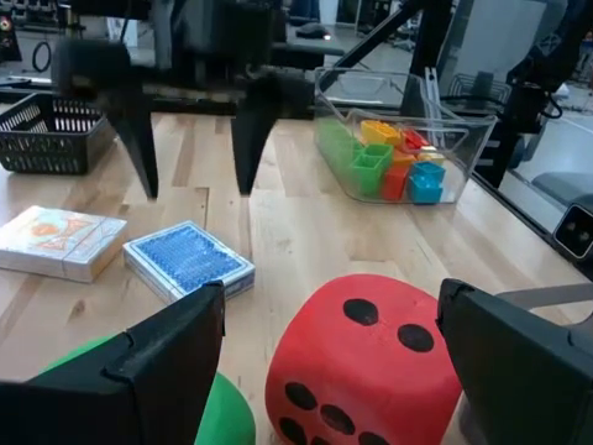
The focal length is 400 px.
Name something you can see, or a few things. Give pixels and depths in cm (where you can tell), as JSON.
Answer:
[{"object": "black mesh basket", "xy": [50, 129]}, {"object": "orange card box", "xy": [52, 241], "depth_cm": 31.8}]

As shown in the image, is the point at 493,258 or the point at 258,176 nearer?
the point at 493,258

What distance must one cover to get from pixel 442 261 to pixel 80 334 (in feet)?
1.016

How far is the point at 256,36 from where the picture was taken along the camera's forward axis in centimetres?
25.1

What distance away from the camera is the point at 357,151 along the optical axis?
1.524 ft

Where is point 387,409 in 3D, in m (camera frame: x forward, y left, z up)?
(0.155, -0.035, -0.073)

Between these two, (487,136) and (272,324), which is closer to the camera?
(272,324)

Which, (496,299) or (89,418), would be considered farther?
(496,299)

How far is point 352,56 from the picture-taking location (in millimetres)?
699

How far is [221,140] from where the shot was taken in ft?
1.965

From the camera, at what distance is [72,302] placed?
28.9 cm

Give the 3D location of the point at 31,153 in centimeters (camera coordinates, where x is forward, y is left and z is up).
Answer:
(43.5, 28.9, 7.5)

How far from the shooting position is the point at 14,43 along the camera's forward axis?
4.356 metres

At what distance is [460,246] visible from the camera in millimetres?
408

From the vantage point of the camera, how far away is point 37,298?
29.0cm

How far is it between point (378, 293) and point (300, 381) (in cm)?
6.1

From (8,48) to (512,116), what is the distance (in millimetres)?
5281
